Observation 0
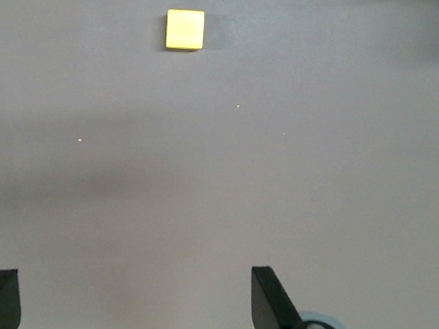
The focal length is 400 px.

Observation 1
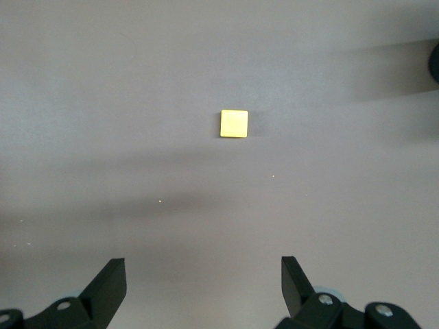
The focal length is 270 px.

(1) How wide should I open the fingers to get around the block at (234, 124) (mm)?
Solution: Looks like 53 millimetres.
